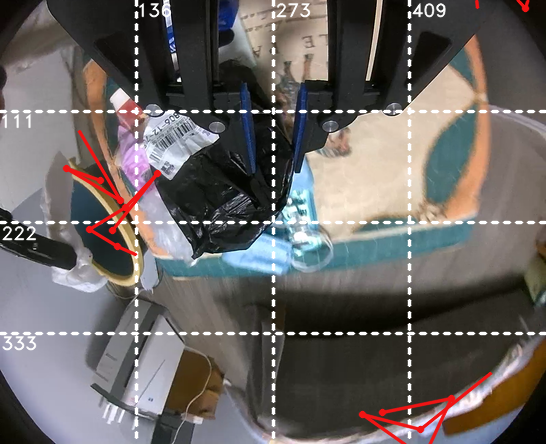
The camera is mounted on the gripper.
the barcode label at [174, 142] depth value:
129 millimeters
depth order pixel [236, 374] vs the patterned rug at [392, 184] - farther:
Pixel [236, 374]
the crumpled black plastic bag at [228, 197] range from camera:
139 millimeters
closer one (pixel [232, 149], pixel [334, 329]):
Pixel [232, 149]
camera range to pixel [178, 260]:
293 millimeters
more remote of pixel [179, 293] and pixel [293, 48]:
Pixel [179, 293]
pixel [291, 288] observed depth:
663 millimeters
